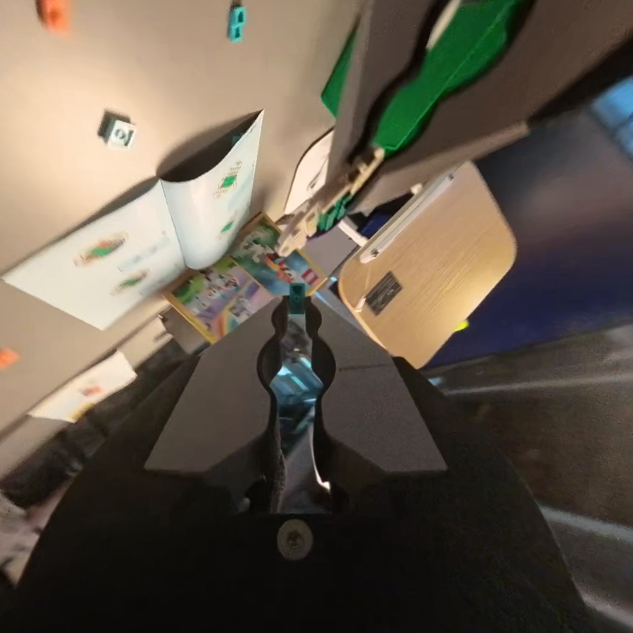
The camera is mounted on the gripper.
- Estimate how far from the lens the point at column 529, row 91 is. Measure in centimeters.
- Around 9.3 centimeters.
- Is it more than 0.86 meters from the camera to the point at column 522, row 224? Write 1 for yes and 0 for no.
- 1
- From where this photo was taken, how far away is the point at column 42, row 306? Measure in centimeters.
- Its depth is about 24.1 centimeters.
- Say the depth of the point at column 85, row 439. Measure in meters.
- 3.659 meters or so.
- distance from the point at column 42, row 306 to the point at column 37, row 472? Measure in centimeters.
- approx 473.0 centimeters
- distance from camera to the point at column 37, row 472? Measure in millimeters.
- Approximately 3347 millimeters.
